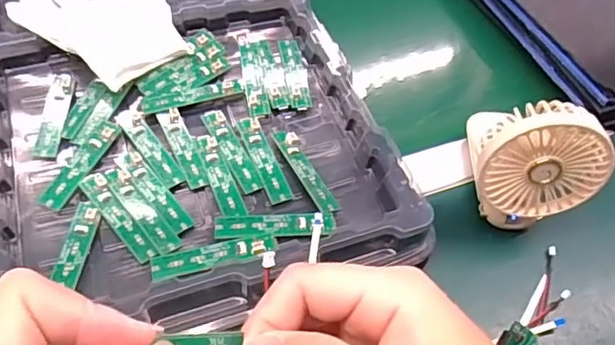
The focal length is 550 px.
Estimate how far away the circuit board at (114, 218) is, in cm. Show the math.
Edges: (87, 175), (150, 259)
Physical size: about 7.3 cm
Size in the image = sqrt((150 - 87)^2 + (259 - 175)^2) = 105 px
Depth = focal length * physical size / size in the image = 550 * 7.3 / 105 = 38.2 cm
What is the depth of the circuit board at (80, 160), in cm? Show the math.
Edges: (113, 122), (47, 208)
Physical size: about 8.0 cm
Size in the image = sqrt((113 - 47)^2 + (208 - 122)^2) = 108 px
Depth = focal length * physical size / size in the image = 550 * 8.0 / 108 = 40.7 cm
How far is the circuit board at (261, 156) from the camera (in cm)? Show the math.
Edges: (246, 117), (284, 202)
Physical size: about 7.1 cm
Size in the image = sqrt((284 - 246)^2 + (202 - 117)^2) = 93 px
Depth = focal length * physical size / size in the image = 550 * 7.1 / 93 = 42.0 cm
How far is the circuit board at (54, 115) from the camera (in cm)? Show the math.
Edges: (66, 72), (42, 158)
Physical size: about 7.0 cm
Size in the image = sqrt((66 - 42)^2 + (158 - 72)^2) = 89 px
Depth = focal length * physical size / size in the image = 550 * 7.0 / 89 = 43.3 cm
